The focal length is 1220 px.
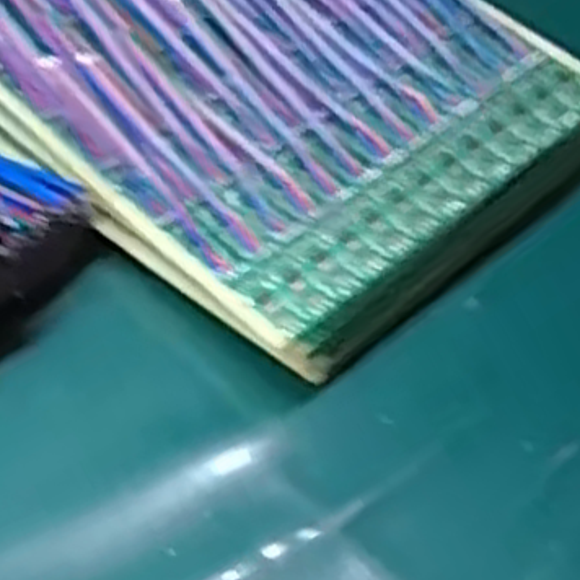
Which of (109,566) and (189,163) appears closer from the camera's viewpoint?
(109,566)

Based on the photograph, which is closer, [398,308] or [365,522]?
[365,522]

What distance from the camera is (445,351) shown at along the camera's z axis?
0.41 metres

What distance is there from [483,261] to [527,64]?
0.08 meters

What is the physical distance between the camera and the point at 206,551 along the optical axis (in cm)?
35.6

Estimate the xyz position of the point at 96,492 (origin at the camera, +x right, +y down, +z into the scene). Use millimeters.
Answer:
(-59, 62, 368)

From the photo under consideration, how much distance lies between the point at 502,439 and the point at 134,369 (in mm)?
121

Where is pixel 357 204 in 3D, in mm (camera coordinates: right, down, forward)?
(22, -28, 409)

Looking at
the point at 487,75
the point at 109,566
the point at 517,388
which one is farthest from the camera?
the point at 487,75

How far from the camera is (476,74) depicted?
0.45 m

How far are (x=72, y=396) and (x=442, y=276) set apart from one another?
5.14 inches

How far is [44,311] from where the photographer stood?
421 millimetres

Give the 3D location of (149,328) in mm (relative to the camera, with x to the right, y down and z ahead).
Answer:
(-48, 13, 414)

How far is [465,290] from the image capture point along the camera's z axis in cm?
42.4

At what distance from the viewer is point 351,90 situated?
1.435 feet

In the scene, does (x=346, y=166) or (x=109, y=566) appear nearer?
(x=109, y=566)

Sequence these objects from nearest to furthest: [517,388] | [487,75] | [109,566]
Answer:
[109,566] < [517,388] < [487,75]

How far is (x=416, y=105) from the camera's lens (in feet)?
1.43

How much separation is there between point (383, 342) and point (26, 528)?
132 millimetres

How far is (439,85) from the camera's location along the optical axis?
44.3 cm

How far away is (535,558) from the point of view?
13.98 inches

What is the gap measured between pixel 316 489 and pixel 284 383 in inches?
1.59

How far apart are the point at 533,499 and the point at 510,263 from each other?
3.68 inches
